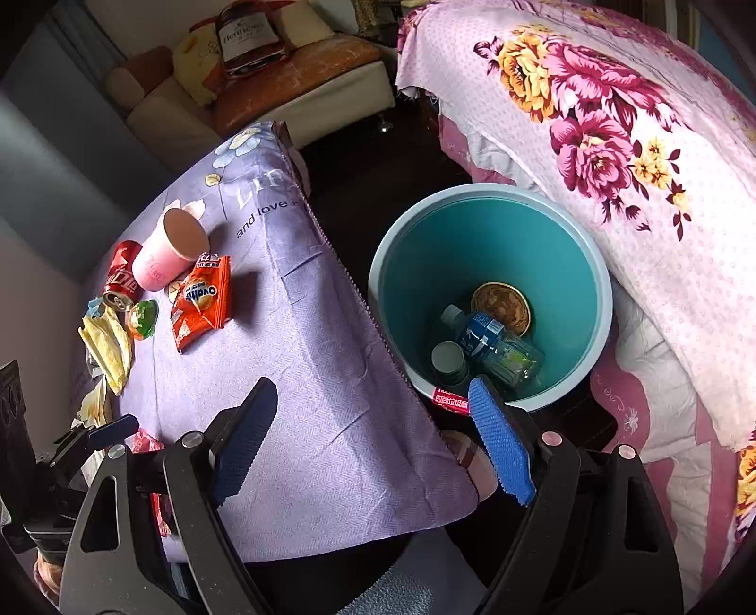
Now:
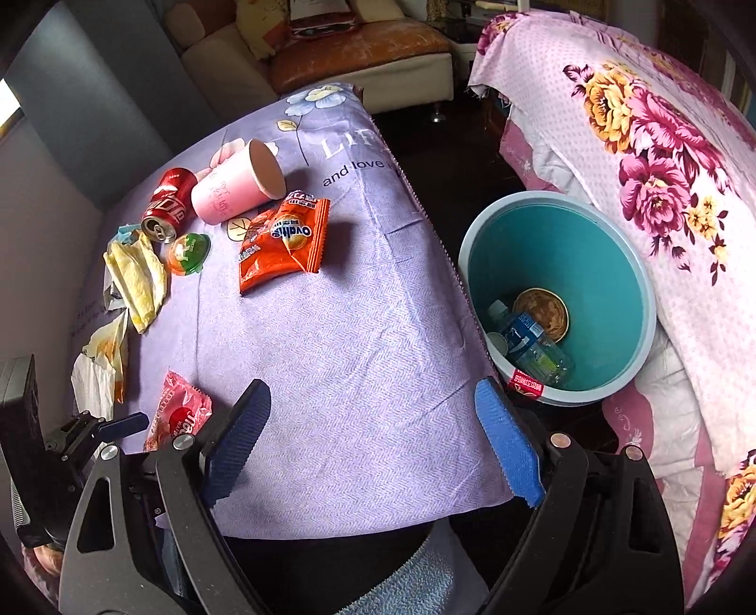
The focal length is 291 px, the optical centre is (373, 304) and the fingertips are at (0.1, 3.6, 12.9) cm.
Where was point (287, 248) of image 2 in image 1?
[198, 309]
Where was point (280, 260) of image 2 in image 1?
[199, 319]
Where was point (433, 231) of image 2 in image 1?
[336, 261]
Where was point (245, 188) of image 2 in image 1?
[169, 257]
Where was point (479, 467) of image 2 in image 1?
[386, 496]
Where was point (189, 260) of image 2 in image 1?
[143, 326]
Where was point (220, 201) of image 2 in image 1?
[154, 271]
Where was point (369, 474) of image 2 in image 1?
[290, 503]
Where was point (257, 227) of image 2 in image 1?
[182, 291]
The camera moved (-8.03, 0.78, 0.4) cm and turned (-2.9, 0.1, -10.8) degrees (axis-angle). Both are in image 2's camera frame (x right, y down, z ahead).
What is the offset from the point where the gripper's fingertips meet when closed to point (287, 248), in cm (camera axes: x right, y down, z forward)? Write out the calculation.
Same point in image 1: (198, 309)
Lens distortion: too large to triangulate
Depth ≈ 20.5 cm
Right of the camera ≈ -6.3 cm
Down from the camera ≈ -4.1 cm
Offset = (right, down, depth) − fingertips = (-6.3, -4.1, 20.5) − (0.1, 3.6, 12.9) = (-6.4, -7.7, 7.6) cm
Between the fingers? no
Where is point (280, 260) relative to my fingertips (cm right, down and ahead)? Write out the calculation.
Same point in image 1: (199, 319)
Lens distortion: too large to triangulate
Depth ≈ 22.7 cm
Right of the camera ≈ -7.6 cm
Down from the camera ≈ -3.6 cm
Offset = (right, down, depth) − fingertips = (-7.6, -3.6, 22.7) − (0.1, 3.6, 12.9) = (-7.7, -7.2, 9.8) cm
Between the fingers? no
